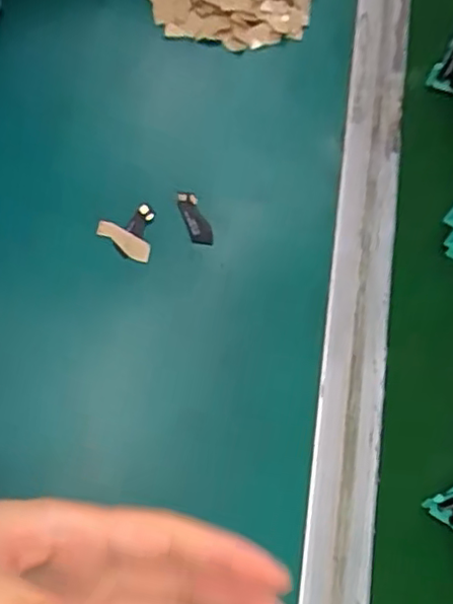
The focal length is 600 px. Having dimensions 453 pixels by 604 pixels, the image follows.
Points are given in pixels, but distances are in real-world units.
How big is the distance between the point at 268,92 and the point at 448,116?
13.5cm

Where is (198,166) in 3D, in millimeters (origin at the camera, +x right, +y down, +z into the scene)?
(-24, -83, 452)

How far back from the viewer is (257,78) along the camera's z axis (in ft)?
1.602

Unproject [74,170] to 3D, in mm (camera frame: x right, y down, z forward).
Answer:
(-113, -86, 462)

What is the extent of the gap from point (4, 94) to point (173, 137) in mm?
127

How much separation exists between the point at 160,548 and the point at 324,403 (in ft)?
0.627

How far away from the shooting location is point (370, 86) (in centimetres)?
49.7

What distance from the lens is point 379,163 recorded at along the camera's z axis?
0.451 m

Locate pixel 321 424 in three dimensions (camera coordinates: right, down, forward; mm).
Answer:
(53, 73, 351)

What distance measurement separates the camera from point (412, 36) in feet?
2.547

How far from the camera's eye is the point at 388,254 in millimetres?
437

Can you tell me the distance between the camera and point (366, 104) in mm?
487

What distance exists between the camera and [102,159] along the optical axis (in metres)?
0.456

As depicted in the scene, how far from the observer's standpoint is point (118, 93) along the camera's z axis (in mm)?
476

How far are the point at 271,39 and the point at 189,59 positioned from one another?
5.9 cm

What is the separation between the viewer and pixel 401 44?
1.639ft
